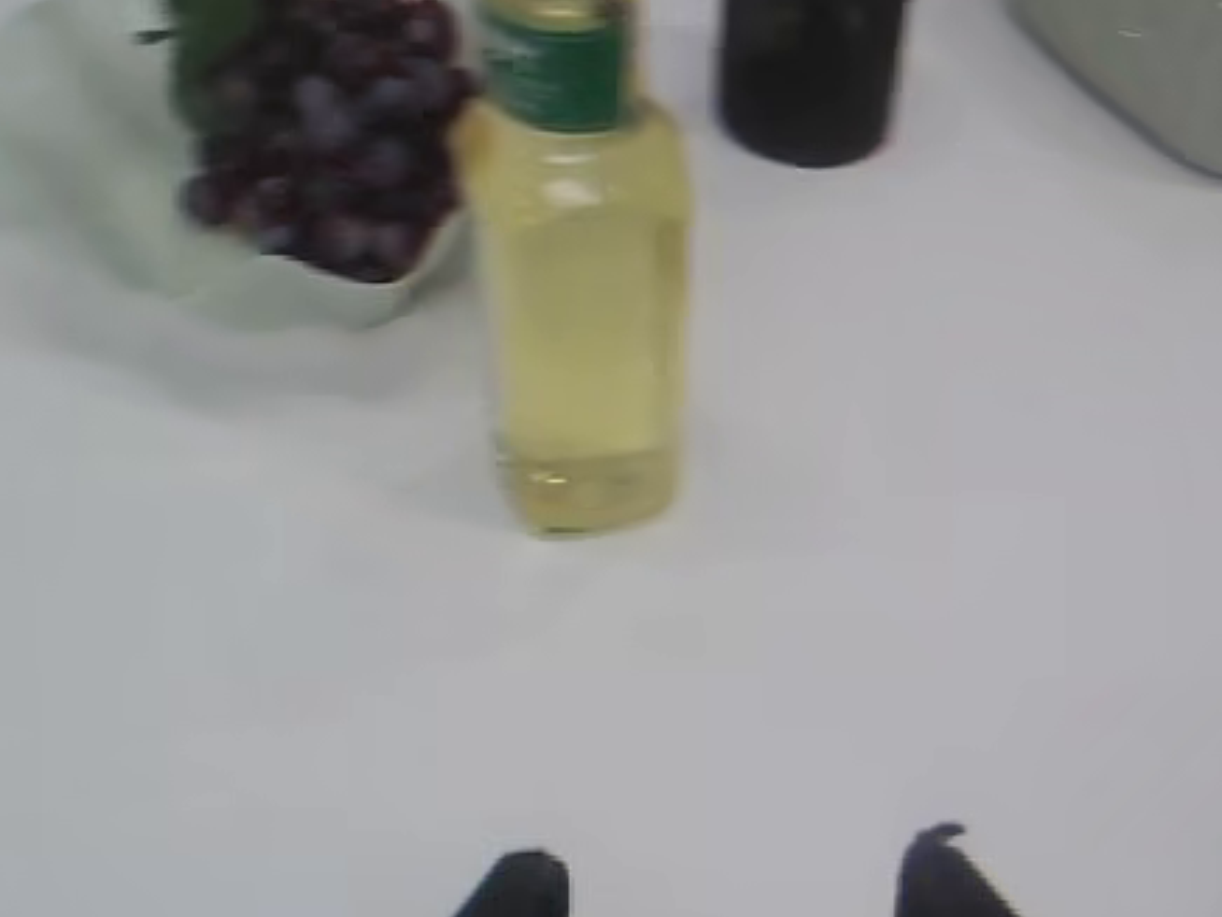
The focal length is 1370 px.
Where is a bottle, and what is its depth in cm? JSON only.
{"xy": [573, 166], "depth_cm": 35.5}
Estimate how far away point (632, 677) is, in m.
0.427
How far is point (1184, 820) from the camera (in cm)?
40.9
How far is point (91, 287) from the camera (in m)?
0.519
